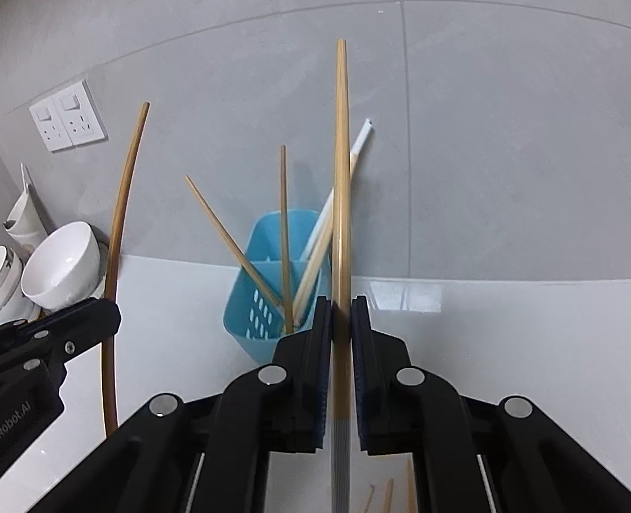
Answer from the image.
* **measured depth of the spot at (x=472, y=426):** 6.4 cm
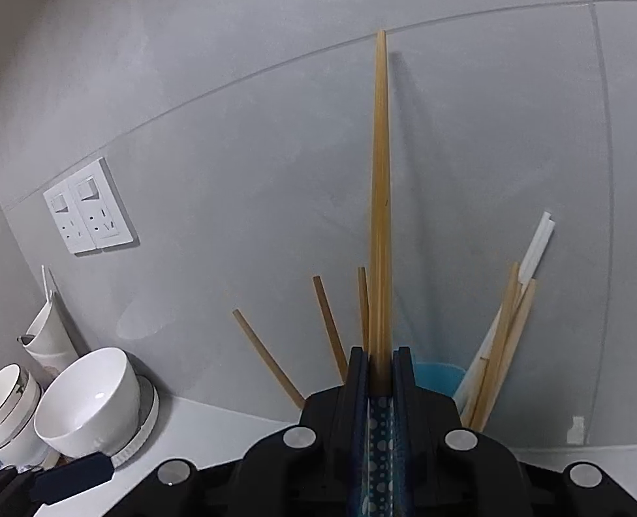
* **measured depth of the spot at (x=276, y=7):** 19.4 cm
